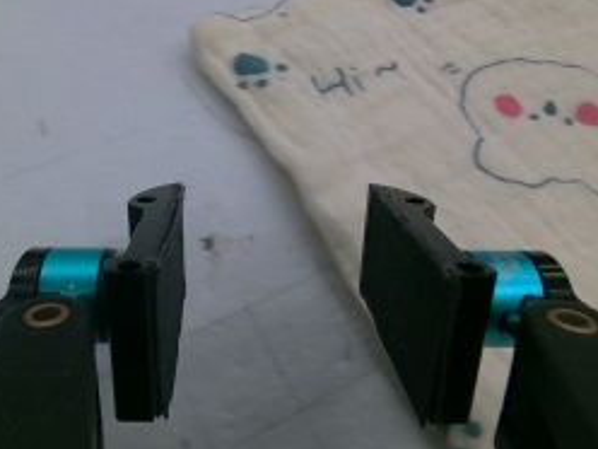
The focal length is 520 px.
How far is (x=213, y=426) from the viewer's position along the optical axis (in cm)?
10.4

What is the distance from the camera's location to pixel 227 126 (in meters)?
0.143

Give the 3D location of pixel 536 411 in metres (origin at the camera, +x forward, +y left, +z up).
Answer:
(0.072, -0.029, -0.023)

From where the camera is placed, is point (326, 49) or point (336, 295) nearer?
point (336, 295)

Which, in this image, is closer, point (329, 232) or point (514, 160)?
point (329, 232)

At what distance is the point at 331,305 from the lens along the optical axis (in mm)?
122

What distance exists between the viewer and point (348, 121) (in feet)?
0.494

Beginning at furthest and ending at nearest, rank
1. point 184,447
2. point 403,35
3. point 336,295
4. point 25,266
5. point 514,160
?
point 403,35
point 514,160
point 336,295
point 184,447
point 25,266

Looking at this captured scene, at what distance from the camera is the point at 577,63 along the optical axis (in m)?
0.179

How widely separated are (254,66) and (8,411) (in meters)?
0.126

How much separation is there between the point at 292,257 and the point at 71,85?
0.081m

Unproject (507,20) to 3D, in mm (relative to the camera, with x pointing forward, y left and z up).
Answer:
(185, -70, 69)

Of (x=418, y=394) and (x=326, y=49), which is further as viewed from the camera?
(x=326, y=49)

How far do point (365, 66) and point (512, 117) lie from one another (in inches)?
1.77

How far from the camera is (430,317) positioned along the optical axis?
80 millimetres

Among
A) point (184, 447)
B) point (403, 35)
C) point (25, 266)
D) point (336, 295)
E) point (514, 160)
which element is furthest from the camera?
point (403, 35)

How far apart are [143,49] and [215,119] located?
0.117 ft

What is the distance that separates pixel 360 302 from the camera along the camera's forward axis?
12.3 centimetres

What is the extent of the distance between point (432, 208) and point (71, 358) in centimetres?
6.6

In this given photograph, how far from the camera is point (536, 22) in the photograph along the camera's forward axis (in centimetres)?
18.7

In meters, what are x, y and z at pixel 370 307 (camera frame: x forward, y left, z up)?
(0.120, -0.015, -0.018)

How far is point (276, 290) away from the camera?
0.121 m

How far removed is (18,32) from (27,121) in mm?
38
